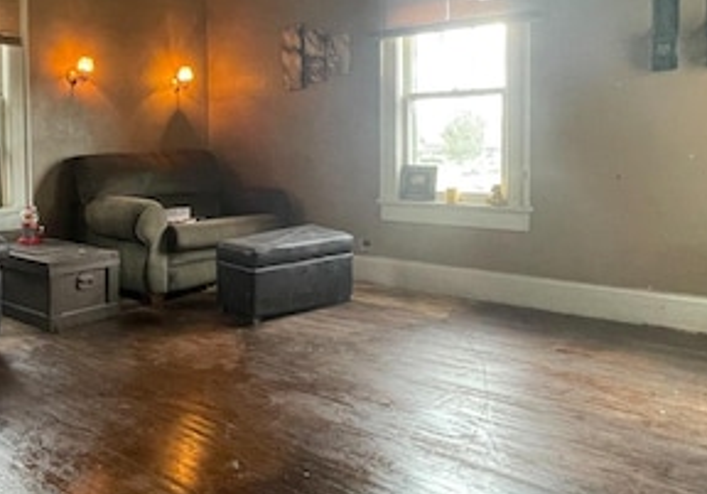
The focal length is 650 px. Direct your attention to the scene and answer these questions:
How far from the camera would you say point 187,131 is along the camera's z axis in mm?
5827

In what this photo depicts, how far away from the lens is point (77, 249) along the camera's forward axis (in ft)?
13.5

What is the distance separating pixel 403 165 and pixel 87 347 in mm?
2594

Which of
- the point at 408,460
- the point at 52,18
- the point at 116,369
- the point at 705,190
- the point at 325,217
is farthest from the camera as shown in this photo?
the point at 325,217

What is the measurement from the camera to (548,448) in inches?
101

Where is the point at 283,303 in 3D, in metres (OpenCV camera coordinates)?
(-0.46, 0.32, 4.12)

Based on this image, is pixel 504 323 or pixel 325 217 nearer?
pixel 504 323

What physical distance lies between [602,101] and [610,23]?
471 millimetres

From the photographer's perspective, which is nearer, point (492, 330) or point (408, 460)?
point (408, 460)

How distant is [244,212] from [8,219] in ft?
6.09

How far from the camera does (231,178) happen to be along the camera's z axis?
19.4ft

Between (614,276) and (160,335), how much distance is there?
269 cm

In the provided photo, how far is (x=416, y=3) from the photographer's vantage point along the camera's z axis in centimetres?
457

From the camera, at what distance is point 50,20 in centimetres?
453

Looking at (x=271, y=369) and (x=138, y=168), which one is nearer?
(x=271, y=369)

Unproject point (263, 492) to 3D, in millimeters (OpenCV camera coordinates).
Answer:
(-298, 741, 2169)

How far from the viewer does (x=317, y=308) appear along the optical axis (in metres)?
4.35

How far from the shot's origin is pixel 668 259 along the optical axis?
401cm

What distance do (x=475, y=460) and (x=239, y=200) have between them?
3610mm

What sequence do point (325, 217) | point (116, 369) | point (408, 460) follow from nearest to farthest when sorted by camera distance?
1. point (408, 460)
2. point (116, 369)
3. point (325, 217)

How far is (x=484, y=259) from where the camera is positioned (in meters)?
4.64

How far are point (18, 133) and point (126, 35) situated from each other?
1.28 m

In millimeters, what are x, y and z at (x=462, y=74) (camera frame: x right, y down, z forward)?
(754, -1244, 4625)
